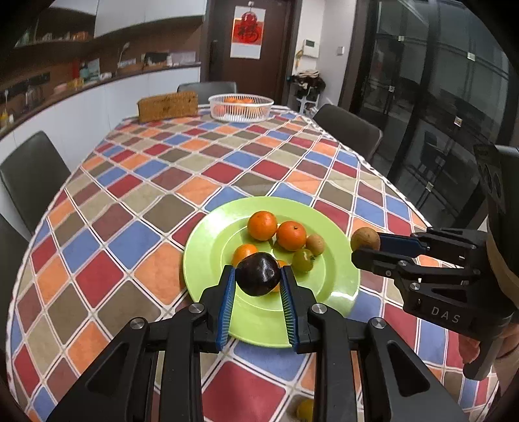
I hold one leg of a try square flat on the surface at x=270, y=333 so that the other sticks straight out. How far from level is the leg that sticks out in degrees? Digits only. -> 74
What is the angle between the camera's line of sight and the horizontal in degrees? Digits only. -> 41
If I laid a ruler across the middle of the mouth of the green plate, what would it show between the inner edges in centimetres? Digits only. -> 20
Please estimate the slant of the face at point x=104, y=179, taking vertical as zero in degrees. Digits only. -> 90
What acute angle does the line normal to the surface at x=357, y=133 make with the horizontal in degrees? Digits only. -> 28
